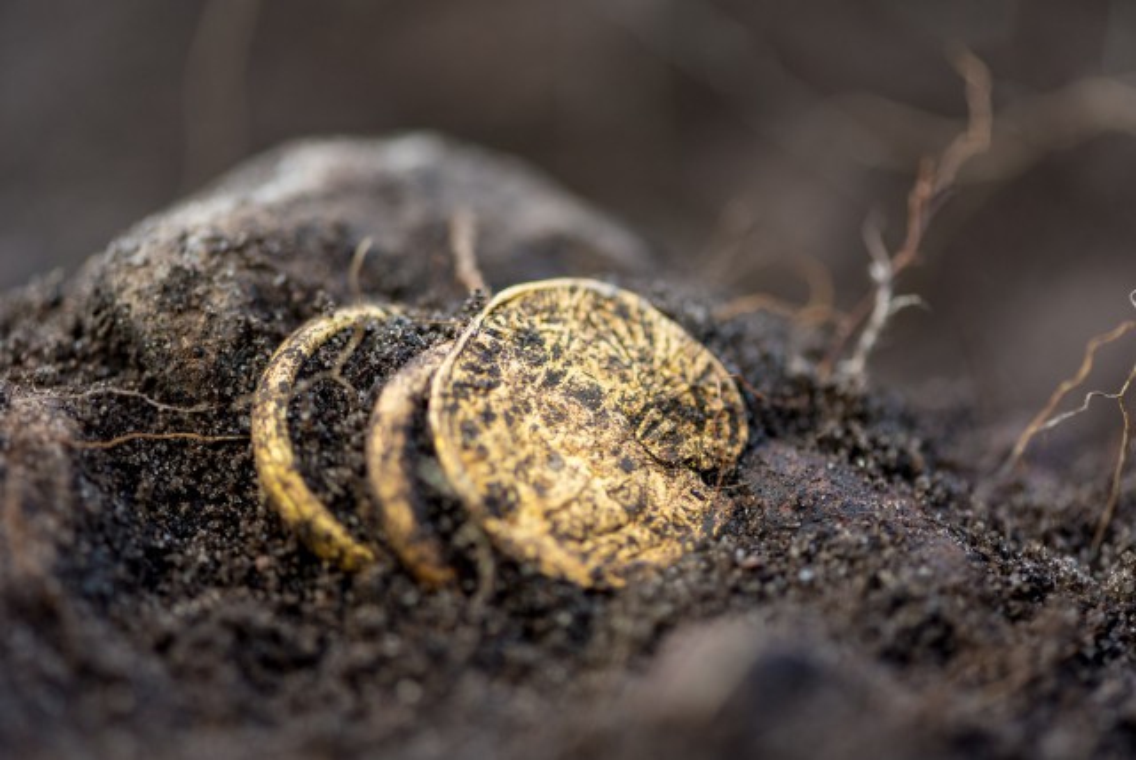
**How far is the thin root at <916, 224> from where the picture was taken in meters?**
0.101 m.

